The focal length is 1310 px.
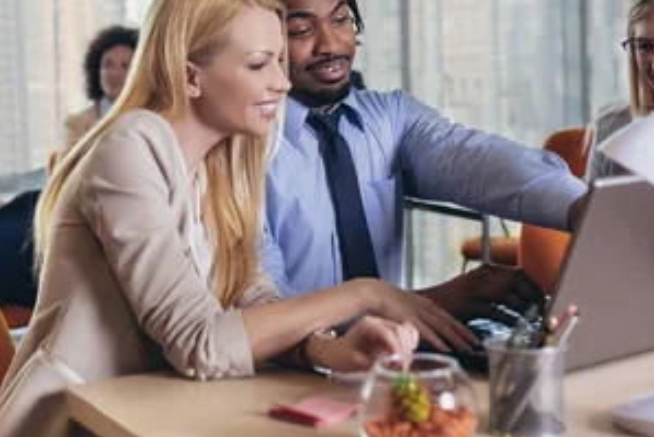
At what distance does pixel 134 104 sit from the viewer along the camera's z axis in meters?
1.91

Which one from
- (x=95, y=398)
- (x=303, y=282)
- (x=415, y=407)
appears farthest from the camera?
(x=303, y=282)

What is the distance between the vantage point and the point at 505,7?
6613 millimetres

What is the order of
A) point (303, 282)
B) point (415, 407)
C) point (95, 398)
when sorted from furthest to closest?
point (303, 282) > point (95, 398) > point (415, 407)

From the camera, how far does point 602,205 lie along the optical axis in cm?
143

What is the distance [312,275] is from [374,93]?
1.32 ft

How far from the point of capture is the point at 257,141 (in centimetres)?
204

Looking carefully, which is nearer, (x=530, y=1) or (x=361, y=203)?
(x=361, y=203)

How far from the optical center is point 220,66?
190 centimetres

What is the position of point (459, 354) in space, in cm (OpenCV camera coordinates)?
(18, 18, 180)

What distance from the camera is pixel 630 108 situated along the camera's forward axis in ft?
8.70

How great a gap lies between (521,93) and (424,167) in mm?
4296

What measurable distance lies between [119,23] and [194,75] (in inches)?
159

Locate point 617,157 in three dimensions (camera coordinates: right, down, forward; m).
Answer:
(0.31, -0.07, 1.39)

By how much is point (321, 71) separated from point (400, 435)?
45.1 inches

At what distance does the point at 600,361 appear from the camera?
166cm

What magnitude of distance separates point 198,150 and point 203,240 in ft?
0.44

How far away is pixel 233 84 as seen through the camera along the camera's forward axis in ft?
6.23

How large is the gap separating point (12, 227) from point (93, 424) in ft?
8.57

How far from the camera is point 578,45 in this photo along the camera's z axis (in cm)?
681

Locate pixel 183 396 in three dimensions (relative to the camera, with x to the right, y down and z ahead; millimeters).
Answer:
(-182, 224, 1664)

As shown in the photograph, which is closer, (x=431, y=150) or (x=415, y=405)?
(x=415, y=405)
